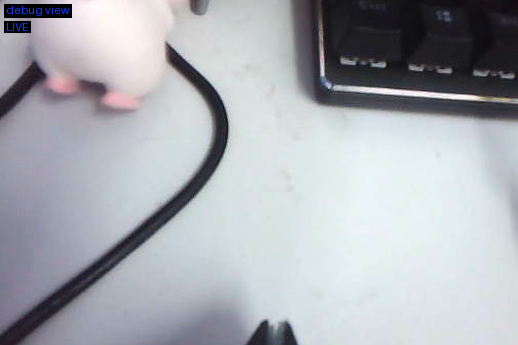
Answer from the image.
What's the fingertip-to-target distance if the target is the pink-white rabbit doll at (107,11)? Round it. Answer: 9 cm
